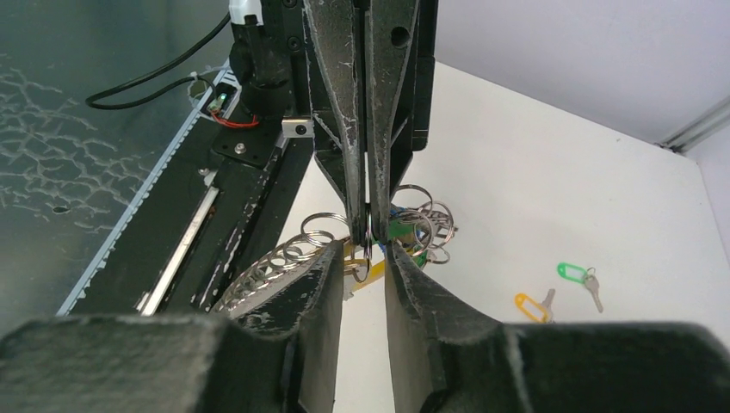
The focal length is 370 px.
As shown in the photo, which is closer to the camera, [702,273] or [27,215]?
[27,215]

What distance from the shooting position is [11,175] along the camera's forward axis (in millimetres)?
397

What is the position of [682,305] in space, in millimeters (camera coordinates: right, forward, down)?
(464, 541, 146)

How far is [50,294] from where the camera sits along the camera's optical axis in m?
0.35

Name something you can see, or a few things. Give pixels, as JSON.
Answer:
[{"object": "yellow tag", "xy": [374, 273]}]

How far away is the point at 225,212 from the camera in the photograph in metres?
0.44

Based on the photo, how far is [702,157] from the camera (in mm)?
711

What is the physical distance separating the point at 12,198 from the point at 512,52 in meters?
0.77

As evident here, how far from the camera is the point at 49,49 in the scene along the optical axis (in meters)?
0.48

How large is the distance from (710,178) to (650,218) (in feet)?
0.64

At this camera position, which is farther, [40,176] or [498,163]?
[498,163]

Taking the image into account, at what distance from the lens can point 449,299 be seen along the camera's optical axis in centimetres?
9.2

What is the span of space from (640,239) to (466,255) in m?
0.32

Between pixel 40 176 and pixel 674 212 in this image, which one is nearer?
pixel 40 176

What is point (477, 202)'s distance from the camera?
0.54 m

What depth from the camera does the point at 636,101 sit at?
2.356 feet

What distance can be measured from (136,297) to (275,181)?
0.20 m

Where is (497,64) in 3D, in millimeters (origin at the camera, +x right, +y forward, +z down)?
(254, 726, -280)
